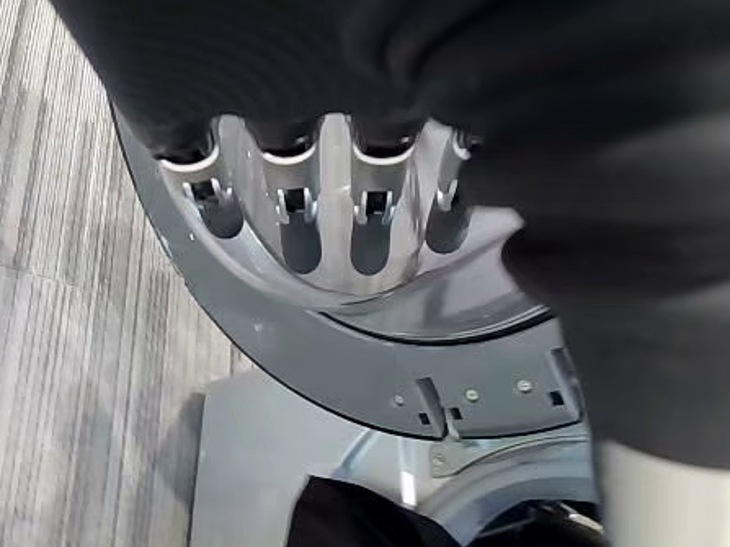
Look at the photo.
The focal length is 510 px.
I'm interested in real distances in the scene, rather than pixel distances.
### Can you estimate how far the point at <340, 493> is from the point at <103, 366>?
384 millimeters

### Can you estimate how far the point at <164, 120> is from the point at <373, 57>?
40 millimeters

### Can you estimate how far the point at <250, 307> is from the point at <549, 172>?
401 millimeters

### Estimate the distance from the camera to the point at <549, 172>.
66 millimeters

